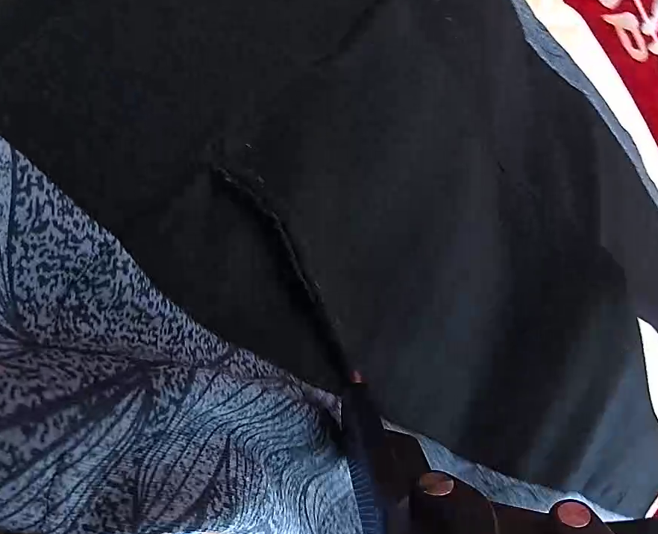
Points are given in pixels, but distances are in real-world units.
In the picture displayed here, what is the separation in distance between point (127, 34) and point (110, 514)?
10.0 centimetres

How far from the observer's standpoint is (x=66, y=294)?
7.5cm

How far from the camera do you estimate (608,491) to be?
28.9 centimetres

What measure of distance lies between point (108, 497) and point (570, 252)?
0.741 ft

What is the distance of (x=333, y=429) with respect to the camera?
11.8cm

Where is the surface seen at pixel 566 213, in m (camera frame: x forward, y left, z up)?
(0.230, -0.132, 0.030)

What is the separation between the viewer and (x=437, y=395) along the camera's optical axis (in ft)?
0.52

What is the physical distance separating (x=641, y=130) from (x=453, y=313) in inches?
15.98

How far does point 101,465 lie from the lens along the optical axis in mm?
63

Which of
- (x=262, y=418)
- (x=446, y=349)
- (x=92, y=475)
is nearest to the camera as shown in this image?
(x=92, y=475)

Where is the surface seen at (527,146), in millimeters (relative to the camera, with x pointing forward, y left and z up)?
(215, -102, 61)

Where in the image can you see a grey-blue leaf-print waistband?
(17, 365)

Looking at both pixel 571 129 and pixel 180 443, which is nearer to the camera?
pixel 180 443

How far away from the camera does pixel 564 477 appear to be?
20.9cm

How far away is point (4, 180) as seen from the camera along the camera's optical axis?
0.219ft

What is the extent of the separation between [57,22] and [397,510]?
0.402ft

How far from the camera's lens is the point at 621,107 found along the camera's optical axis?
1.190ft
